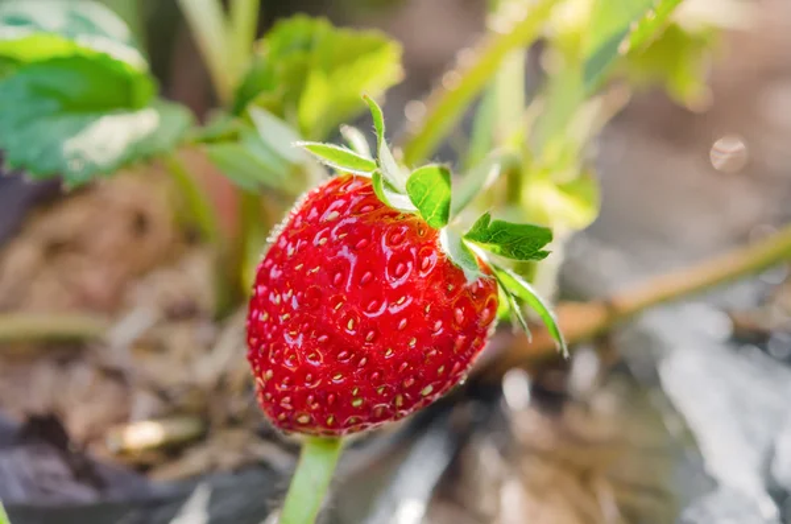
The scene depth at the strawberry located at 380,292 is 15 centimeters.
The scene depth at pixel 774,442 is 20 centimeters.
The scene depth at the green calyx located at 447,210 is 15 centimeters.
The scene depth at pixel 379,242 is 15 centimeters.
The scene depth at pixel 215,342 is 22 centimeters.
The scene depth at pixel 418,388 is 15 centimeters.
Pixel 215,342 lies at a distance from the green calyx located at 447,210 of about 8 centimeters.
